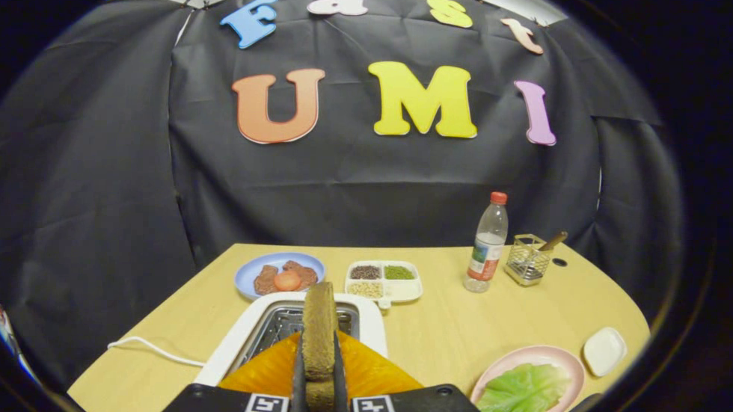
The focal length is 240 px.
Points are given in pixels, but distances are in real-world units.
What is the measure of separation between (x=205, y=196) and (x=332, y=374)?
0.824 m

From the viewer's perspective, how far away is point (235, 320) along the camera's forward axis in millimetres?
329

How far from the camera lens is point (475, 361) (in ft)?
0.825

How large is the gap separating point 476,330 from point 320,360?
0.360 m

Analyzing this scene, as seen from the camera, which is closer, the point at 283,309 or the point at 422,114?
the point at 283,309

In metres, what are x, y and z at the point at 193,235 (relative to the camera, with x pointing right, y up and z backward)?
(-0.619, -0.110, -0.700)

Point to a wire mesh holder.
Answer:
[529, 258]

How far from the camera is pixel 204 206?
2.285ft

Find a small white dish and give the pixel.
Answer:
[603,350]

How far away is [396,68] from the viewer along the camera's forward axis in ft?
2.301

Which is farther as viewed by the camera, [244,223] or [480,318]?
[244,223]

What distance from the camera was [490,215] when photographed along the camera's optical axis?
0.429 m

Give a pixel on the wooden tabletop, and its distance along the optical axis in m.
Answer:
(443,327), 0.346 m

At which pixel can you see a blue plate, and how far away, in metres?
(246, 277), 0.476 metres

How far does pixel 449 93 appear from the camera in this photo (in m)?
0.726

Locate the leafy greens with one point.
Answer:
(523, 395)

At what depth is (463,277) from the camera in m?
0.534

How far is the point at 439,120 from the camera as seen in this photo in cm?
74.8

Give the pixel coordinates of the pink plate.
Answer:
(566, 361)

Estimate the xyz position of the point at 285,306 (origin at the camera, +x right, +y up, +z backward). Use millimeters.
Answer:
(-72, -105, -192)

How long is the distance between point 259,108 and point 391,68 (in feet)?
1.559

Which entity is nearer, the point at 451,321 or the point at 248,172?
the point at 451,321

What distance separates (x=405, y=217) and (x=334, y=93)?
0.528 m
